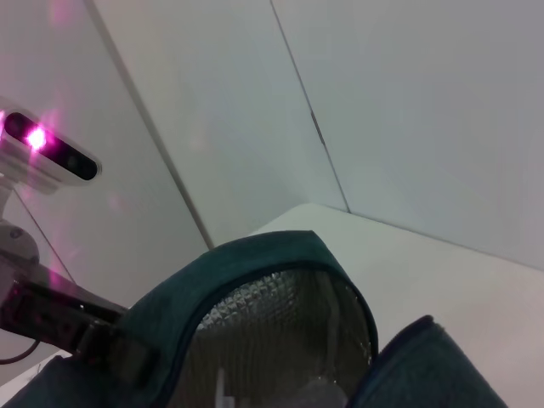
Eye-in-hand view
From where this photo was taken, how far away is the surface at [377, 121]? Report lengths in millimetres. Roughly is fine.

545 mm

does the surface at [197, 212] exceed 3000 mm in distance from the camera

no

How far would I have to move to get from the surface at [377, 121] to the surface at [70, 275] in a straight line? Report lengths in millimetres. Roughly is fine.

1114 mm

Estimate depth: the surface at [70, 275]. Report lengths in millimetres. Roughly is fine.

1398 mm

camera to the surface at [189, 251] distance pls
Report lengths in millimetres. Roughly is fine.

1478 mm

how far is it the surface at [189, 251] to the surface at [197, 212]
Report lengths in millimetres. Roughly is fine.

171 mm

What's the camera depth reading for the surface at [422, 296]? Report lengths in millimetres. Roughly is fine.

503 mm

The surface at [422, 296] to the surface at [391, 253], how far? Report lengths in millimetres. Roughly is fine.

86 mm

